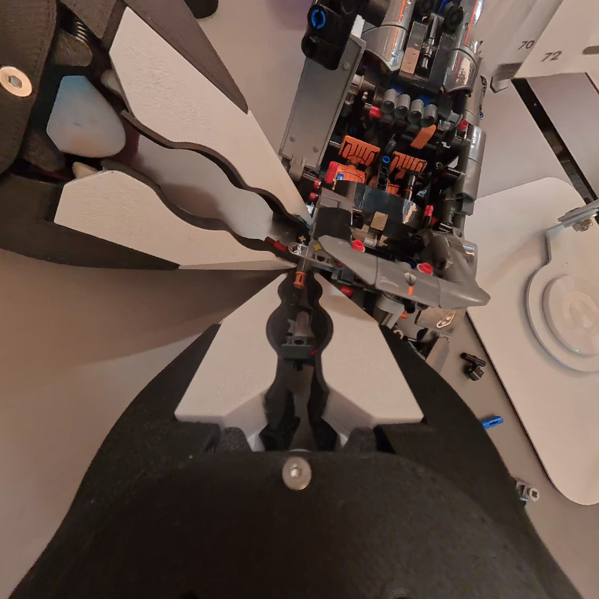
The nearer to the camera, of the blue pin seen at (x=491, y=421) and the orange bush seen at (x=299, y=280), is the orange bush.
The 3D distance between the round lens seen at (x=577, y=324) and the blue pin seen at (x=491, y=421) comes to 4.1 in.
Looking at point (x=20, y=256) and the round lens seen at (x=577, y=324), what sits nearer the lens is point (x=20, y=256).
